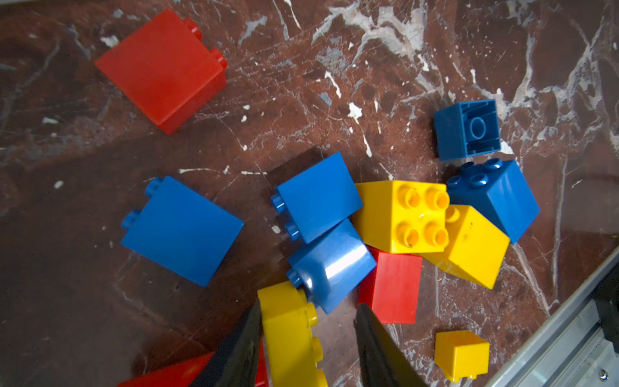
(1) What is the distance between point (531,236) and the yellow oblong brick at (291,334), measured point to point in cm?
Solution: 22.1
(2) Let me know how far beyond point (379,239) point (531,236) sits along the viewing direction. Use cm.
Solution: 7.8
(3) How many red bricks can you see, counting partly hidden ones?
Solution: There are three red bricks in view.
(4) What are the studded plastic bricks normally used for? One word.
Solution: Building
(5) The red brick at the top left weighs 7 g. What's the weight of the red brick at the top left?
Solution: The red brick at the top left weighs 7 g.
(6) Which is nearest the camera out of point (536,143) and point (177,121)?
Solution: point (177,121)
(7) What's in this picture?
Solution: Red, blue and yellow studded toy bricks are scattered on a dark brown marbled surface, with black gripper fingers at the bottom edge.
